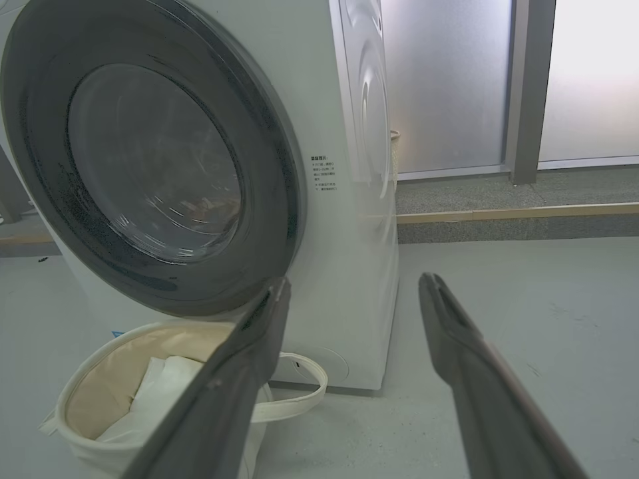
Which is the more distant of the spot at pixel (x=631, y=401) and the spot at pixel (x=582, y=356)?
The spot at pixel (x=582, y=356) is the more distant one.
In this image, is the spot at pixel (x=559, y=124) over 180 cm away from the camera?
No
i need the depth for the spot at pixel (x=409, y=370)
Looks like 69.8 cm.
Which is farther away in this picture, the spot at pixel (x=531, y=182) or the spot at pixel (x=564, y=259)?
It's the spot at pixel (x=531, y=182).
how far away is the spot at pixel (x=406, y=247) from the camera in this shot
The spot at pixel (x=406, y=247) sits about 118.2 cm away.
Kindly provide the distance between the spot at pixel (x=564, y=259) and the spot at pixel (x=406, y=247).
I'd say 50.0 cm.
